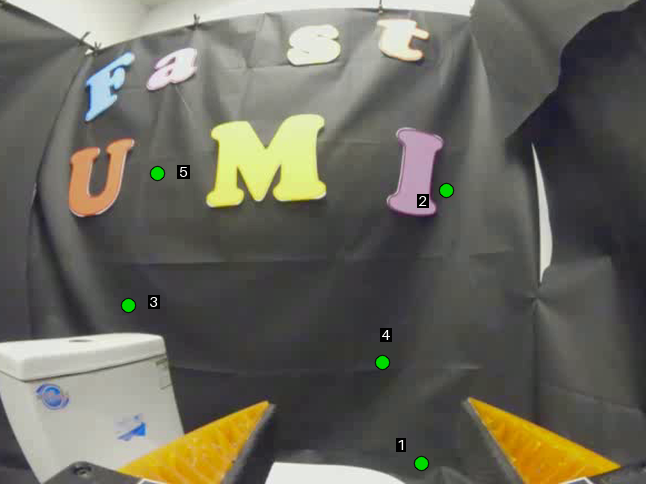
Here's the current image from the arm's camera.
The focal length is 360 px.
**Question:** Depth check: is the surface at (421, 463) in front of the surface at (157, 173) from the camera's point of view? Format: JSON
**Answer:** {"result": true}

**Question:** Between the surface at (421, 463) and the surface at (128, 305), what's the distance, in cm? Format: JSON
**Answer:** {"result_cm": 118.6}

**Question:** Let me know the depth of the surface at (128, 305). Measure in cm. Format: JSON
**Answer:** {"result_cm": 111.7}

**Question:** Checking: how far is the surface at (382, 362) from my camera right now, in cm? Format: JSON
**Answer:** {"result_cm": 104.7}

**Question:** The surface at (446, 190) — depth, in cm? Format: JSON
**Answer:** {"result_cm": 105.1}

